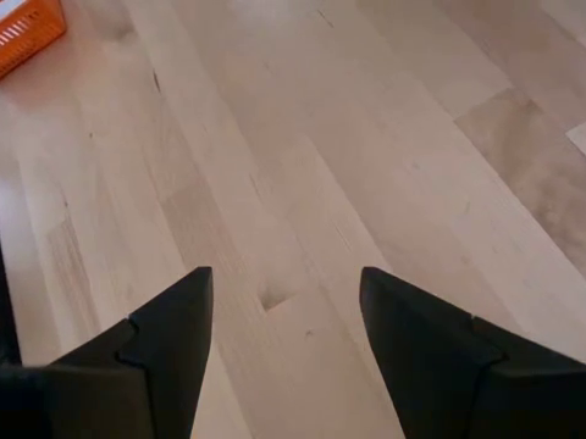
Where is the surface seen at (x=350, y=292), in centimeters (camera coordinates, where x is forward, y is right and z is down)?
(28.6, 4.0, 5.1)

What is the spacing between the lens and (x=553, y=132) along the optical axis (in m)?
0.28

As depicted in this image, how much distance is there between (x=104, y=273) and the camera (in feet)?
1.13

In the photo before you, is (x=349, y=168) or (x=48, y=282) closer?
(x=349, y=168)

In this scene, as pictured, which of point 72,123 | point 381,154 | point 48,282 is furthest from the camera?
point 72,123

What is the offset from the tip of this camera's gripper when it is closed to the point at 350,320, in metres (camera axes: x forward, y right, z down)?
(0.171, 0.040, 0.052)

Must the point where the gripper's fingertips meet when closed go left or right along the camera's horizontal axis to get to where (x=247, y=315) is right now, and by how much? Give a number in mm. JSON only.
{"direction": "left", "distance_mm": 35}

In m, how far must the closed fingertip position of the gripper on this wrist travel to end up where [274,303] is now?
0.19

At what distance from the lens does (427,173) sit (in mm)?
296

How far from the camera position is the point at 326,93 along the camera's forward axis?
1.100 ft

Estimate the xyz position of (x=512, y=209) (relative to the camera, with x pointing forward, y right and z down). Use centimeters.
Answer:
(27.5, 14.3, -0.7)

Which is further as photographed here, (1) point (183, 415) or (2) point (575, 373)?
(1) point (183, 415)

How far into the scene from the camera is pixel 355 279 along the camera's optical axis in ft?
0.94

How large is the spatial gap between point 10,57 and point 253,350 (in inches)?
17.63

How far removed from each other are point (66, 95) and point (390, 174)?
1.189 feet

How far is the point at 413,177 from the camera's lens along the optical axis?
0.30 m

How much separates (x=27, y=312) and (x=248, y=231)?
0.777ft

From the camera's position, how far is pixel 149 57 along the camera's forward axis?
0.40 m

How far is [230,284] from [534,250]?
209 mm

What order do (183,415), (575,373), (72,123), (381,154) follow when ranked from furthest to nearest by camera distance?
(72,123) > (381,154) > (183,415) > (575,373)

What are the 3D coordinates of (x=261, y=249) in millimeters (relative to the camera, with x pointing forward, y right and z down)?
(312, -25, 24)

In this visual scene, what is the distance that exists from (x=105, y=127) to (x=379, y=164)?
277 mm

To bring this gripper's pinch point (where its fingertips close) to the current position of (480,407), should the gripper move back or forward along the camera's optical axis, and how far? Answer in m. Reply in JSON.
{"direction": "back", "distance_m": 0.047}

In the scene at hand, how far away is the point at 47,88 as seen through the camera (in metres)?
0.43

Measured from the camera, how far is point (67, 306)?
0.35 m

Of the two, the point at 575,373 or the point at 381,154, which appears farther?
the point at 381,154

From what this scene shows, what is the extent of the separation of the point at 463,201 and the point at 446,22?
0.15 m
